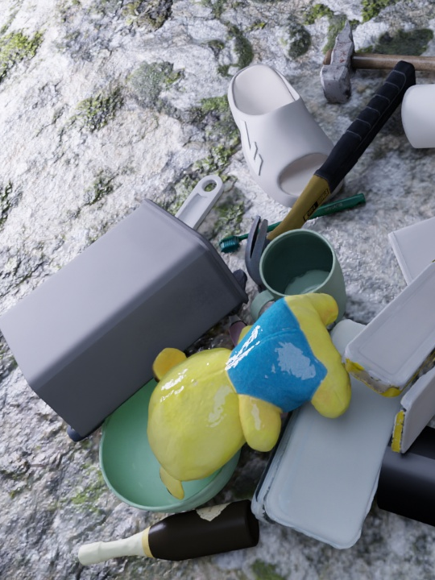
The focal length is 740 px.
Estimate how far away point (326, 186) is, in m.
0.851
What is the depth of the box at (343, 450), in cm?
73.6
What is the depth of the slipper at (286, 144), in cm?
96.1
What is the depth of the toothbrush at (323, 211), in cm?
91.0
